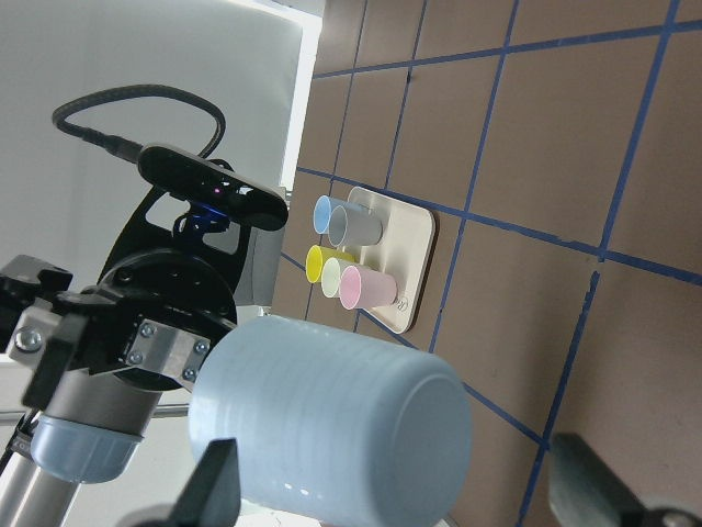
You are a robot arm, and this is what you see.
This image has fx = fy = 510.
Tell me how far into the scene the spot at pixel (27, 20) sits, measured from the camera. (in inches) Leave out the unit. 54.0
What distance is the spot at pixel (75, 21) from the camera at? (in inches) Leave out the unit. 56.0
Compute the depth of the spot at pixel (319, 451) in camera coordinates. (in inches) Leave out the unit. 6.7
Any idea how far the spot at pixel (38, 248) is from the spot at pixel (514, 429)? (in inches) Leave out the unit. 57.0
